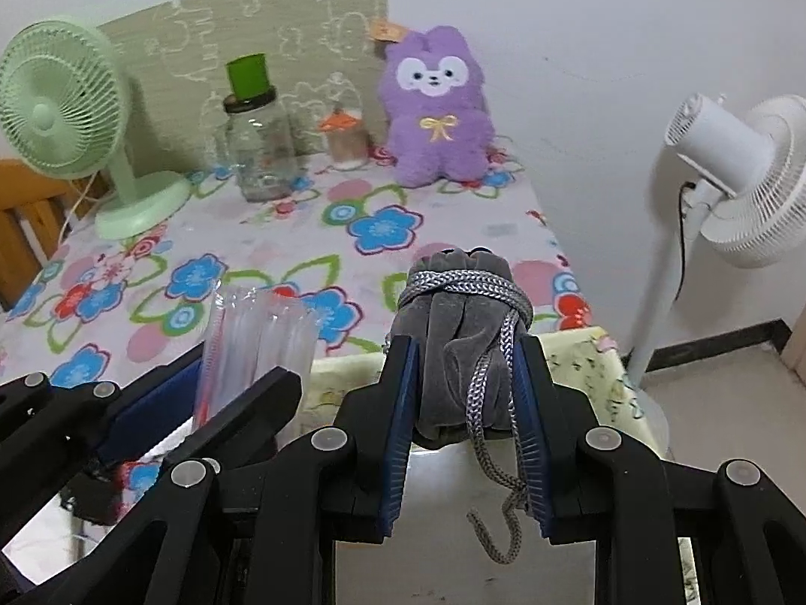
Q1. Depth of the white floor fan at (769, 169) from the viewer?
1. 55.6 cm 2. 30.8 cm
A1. 1.

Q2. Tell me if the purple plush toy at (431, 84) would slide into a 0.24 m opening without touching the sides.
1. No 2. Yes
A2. 2.

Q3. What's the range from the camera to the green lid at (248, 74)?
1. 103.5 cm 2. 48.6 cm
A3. 2.

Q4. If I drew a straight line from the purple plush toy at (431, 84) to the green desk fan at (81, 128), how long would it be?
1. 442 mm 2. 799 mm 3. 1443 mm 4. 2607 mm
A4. 1.

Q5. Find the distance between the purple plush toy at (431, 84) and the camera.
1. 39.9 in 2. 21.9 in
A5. 2.

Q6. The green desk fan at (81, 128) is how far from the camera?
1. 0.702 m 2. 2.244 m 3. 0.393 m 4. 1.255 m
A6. 3.

